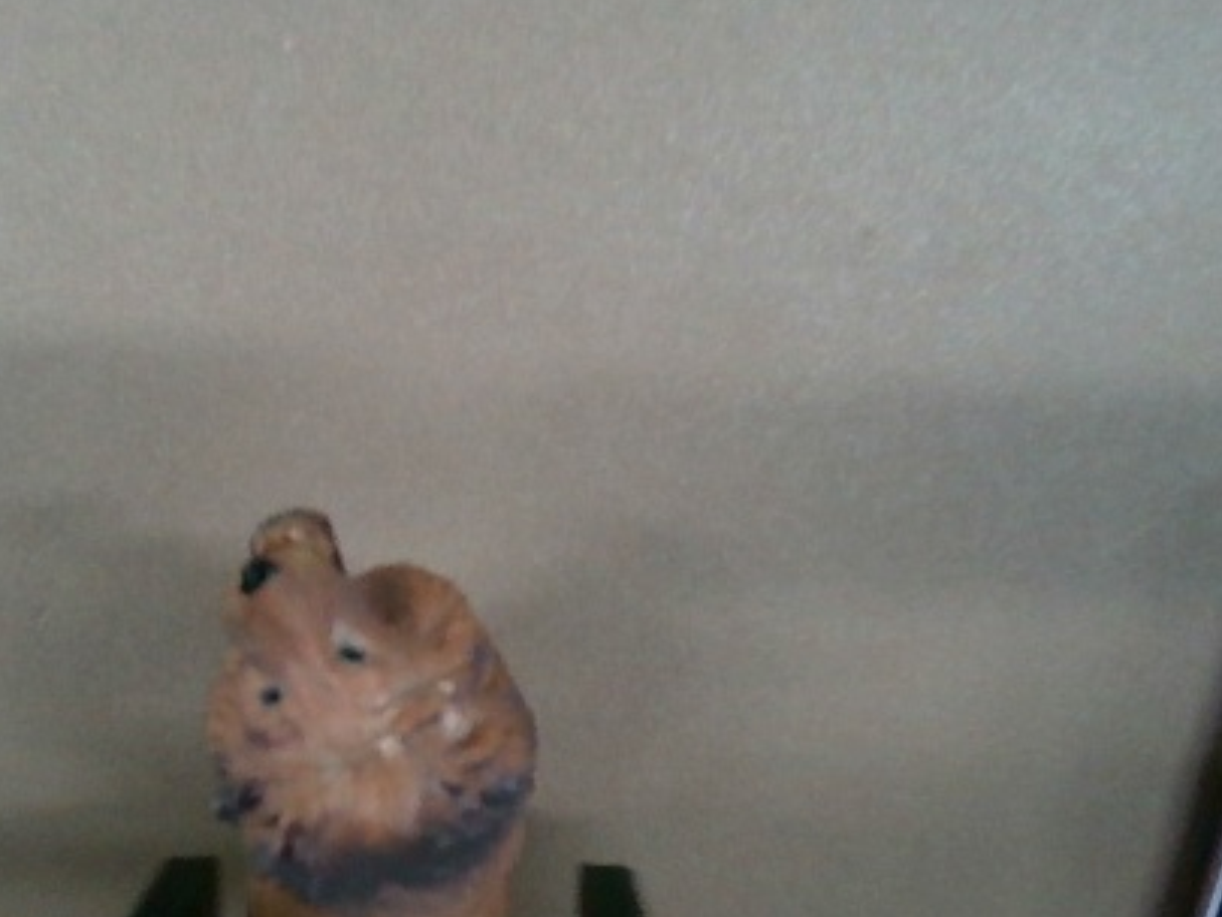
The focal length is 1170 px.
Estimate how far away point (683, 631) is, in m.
0.172
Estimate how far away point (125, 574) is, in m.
0.167
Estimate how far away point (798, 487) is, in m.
0.169
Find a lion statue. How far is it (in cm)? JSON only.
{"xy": [375, 821], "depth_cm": 11.0}
